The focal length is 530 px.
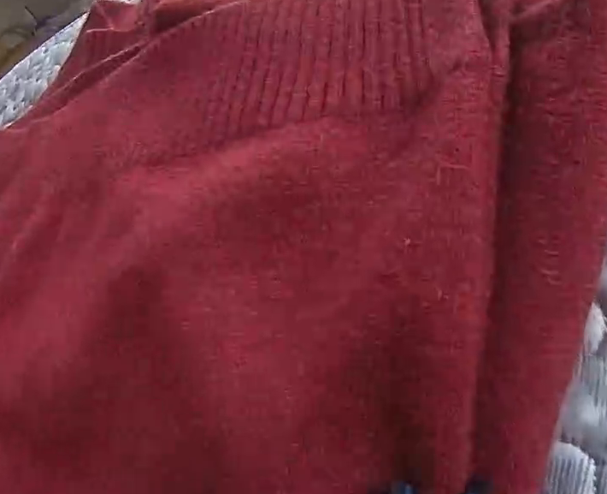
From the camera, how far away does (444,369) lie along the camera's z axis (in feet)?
0.381

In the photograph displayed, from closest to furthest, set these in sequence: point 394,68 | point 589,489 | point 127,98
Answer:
1. point 589,489
2. point 394,68
3. point 127,98

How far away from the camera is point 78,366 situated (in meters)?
0.184

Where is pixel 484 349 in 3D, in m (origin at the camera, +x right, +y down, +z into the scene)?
(0.044, 0.024, 0.120)

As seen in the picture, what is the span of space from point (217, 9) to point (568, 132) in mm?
157

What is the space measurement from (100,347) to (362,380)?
10.4cm

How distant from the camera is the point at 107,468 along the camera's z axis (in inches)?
6.45

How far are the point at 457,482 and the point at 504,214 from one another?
69mm

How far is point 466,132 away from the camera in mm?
133

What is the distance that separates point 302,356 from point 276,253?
33 millimetres

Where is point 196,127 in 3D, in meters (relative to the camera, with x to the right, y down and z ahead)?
(-0.043, -0.047, 0.198)

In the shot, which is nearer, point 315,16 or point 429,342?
point 429,342

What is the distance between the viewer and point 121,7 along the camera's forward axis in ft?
1.081

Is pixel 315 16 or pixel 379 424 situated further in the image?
pixel 315 16

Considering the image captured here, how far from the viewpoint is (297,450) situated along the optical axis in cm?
12.8

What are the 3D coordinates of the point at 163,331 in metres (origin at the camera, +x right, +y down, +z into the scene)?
(-0.045, 0.025, 0.163)

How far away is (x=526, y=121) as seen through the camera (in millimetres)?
134

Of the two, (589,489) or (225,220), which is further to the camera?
(225,220)

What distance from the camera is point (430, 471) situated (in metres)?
0.111

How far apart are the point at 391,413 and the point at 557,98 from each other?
96 mm

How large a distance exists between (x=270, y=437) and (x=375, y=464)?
0.029 metres

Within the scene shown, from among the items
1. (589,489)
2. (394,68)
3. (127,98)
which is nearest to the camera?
(589,489)

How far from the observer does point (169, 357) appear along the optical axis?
0.158 m
